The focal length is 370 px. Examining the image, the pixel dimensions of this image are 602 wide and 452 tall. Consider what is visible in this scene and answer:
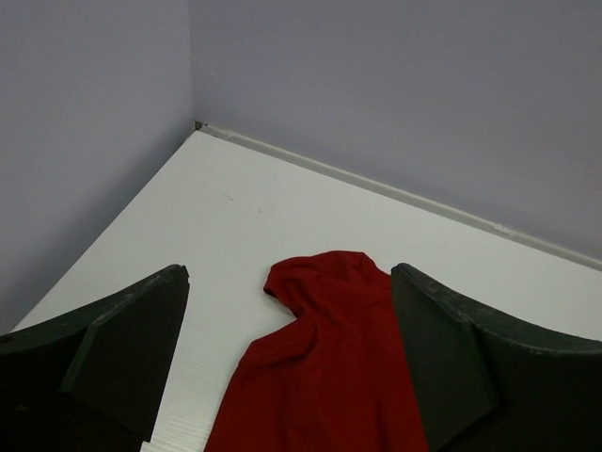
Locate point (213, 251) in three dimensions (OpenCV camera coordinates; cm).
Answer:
(-12.7, 2.9, 52.0)

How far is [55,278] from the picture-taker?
48.3cm

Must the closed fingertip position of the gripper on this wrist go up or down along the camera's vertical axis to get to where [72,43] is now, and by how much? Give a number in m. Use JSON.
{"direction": "up", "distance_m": 0.215}

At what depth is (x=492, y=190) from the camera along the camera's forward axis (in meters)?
0.640

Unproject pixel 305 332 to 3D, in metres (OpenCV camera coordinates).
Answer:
(0.002, 0.124, 0.450)

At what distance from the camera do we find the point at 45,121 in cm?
38.9

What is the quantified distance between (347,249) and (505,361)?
0.502 m

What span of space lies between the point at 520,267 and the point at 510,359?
64.0 centimetres

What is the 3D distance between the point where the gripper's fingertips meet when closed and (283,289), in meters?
0.347

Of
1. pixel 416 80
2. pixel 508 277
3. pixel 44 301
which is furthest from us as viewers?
pixel 508 277

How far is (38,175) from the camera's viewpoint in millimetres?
404

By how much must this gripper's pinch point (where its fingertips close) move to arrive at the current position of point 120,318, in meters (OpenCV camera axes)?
(-0.043, 0.007, -0.052)

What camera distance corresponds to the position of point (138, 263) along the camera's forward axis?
1.587ft

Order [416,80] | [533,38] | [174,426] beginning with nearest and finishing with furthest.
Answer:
[174,426], [533,38], [416,80]

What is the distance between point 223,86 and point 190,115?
0.097m

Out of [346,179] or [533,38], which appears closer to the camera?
[533,38]

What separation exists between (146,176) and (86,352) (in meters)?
0.582

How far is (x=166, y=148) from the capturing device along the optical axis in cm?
64.9

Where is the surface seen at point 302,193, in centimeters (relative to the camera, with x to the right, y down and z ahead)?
(-0.2, -6.4, 63.0)

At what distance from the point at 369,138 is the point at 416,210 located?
0.499ft

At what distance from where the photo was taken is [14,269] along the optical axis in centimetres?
41.8

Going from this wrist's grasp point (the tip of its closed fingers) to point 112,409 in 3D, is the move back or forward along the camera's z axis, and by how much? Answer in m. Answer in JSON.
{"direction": "back", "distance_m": 0.057}

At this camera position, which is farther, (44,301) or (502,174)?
(502,174)

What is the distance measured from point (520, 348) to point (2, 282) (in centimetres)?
51.1

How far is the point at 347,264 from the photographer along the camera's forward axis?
520 millimetres

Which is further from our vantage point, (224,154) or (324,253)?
(224,154)

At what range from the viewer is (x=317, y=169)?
27.15 inches
